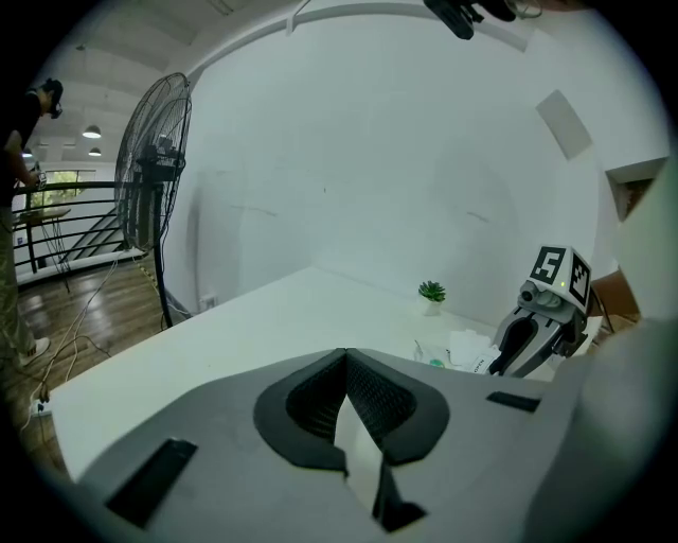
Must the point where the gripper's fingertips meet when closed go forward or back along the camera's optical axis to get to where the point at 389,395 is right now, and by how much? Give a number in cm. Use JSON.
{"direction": "back", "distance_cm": 5.0}

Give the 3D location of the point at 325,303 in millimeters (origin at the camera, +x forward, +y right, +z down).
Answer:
(313, -31, 64)

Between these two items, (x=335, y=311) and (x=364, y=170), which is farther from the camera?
(x=364, y=170)

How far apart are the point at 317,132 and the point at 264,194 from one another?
290mm

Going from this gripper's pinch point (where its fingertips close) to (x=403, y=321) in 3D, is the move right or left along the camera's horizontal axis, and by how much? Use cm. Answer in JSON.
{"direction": "right", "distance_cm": 12.2}

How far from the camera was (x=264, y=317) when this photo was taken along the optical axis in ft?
0.724

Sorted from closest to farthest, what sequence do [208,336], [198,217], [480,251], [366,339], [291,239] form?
1. [208,336]
2. [366,339]
3. [480,251]
4. [291,239]
5. [198,217]

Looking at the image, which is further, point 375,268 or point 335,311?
point 375,268

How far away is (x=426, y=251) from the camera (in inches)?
16.78

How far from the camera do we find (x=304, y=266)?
0.535 meters

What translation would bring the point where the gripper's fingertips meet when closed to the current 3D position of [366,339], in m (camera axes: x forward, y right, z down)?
(0.126, 0.030, 0.052)

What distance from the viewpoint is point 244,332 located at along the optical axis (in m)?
0.180

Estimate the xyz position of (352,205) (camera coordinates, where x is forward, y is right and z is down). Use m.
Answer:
(0.457, 0.032, -0.200)

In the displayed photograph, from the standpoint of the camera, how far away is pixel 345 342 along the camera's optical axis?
8.66 inches

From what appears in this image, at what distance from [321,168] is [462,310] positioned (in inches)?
24.83

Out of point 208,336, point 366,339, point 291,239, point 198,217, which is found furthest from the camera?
point 198,217

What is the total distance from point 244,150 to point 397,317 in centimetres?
83.4

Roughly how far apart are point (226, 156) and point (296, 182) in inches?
17.63

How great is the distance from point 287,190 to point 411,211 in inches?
16.05

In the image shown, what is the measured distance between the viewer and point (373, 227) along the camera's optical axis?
1.487 ft

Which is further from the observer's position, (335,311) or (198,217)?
(198,217)

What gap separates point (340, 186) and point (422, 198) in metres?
0.243

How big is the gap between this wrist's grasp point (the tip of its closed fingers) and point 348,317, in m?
0.179

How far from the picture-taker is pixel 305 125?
1.437 feet

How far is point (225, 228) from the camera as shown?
610 millimetres

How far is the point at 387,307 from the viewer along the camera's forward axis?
0.372 metres

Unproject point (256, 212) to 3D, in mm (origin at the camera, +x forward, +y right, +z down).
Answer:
(550, -323, -227)
